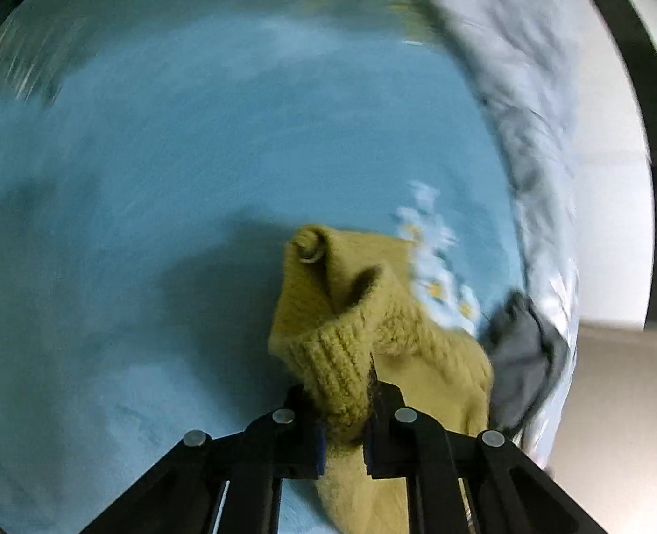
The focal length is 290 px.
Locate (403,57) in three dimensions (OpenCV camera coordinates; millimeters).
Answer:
(97, -291, 305)

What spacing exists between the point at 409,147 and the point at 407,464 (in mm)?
300

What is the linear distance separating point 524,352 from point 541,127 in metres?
0.443

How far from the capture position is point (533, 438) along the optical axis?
0.559m

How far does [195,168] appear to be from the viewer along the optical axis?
0.162 meters

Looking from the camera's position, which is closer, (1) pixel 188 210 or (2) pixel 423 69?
(1) pixel 188 210

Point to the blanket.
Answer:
(154, 176)

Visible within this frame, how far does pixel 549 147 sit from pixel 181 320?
0.684 meters

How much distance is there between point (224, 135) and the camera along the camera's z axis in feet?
0.557

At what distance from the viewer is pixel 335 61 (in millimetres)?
233

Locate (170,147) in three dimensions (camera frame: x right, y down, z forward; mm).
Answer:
(-100, -79, 151)

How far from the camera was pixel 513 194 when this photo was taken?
0.432 meters

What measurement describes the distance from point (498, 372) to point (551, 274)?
276 mm

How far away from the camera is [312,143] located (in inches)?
8.27

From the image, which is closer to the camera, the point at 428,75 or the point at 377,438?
the point at 377,438

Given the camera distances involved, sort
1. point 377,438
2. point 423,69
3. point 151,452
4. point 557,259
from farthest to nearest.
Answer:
1. point 557,259
2. point 423,69
3. point 151,452
4. point 377,438

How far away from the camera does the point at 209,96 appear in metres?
0.161

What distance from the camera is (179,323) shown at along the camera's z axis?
16.9 centimetres
